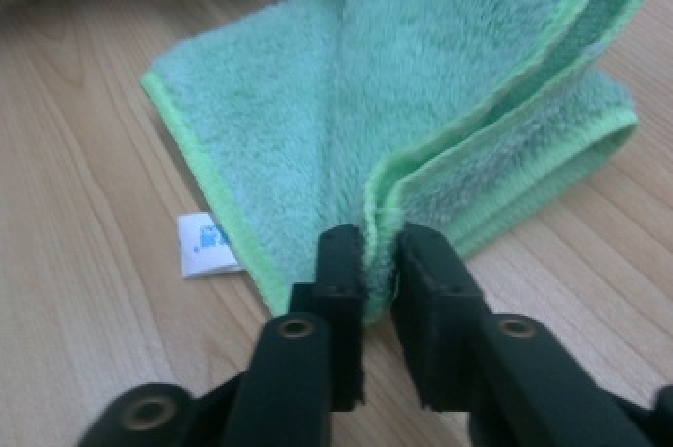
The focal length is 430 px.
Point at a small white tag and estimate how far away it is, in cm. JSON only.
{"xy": [207, 257], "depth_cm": 13.7}
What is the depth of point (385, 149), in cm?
11.4
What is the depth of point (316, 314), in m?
0.074
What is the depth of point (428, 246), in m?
0.088
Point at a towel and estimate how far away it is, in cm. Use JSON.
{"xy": [371, 112], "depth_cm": 12.3}
